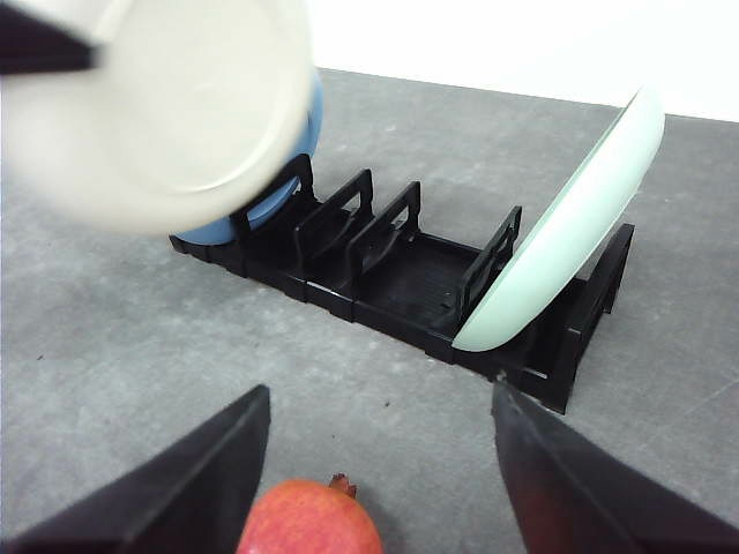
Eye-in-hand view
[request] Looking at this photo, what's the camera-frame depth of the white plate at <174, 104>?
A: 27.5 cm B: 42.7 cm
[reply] A
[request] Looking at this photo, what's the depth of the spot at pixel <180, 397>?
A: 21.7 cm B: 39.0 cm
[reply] B
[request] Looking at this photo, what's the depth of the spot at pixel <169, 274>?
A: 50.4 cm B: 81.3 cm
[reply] A
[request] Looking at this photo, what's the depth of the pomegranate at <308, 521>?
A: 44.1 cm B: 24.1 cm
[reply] B
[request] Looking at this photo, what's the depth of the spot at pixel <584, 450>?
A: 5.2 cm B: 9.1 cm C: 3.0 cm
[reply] B
